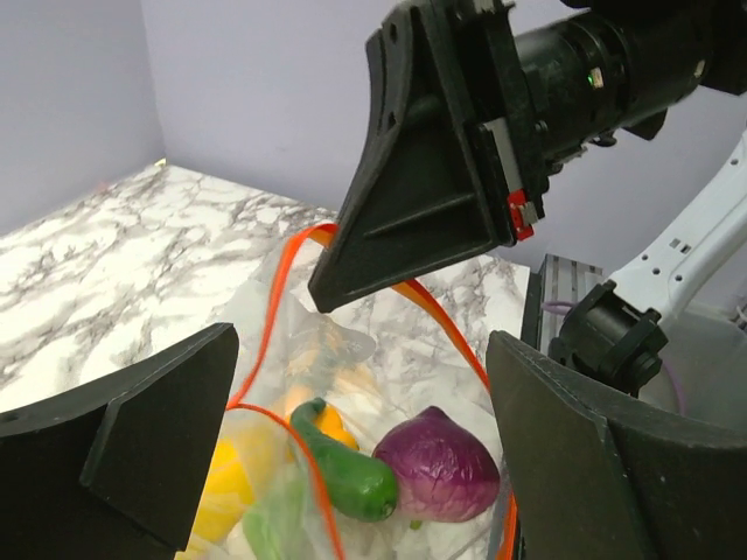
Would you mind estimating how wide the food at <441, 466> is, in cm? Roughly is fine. Width-wise, the food at <441, 466> comes in at 5cm.
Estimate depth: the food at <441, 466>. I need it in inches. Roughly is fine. From the viewpoint of this photo, the food at <441, 466> is 9in away.
